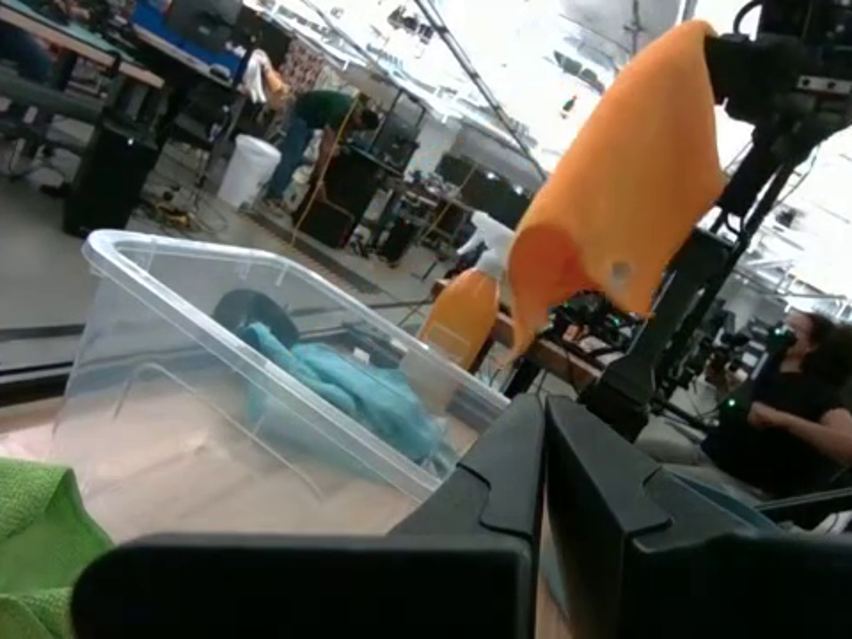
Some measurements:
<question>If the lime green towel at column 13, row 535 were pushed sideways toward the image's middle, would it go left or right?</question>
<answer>right</answer>
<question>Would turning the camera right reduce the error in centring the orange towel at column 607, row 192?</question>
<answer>yes</answer>
